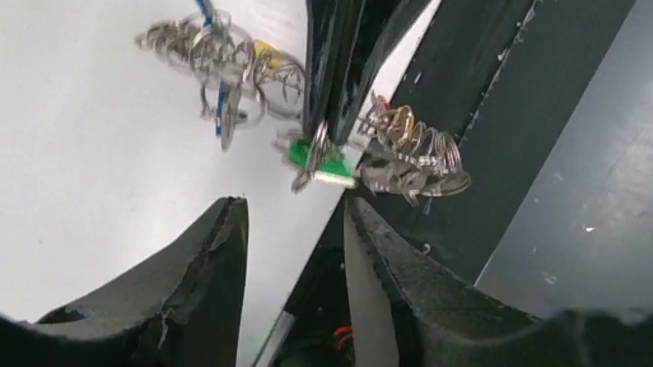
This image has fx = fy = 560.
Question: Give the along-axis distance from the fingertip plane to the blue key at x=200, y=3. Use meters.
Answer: 0.251m

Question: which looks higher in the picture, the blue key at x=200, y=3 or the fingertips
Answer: the blue key at x=200, y=3

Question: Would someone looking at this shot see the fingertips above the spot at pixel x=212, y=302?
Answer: yes

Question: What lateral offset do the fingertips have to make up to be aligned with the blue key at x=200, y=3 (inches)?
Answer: 2.9in left

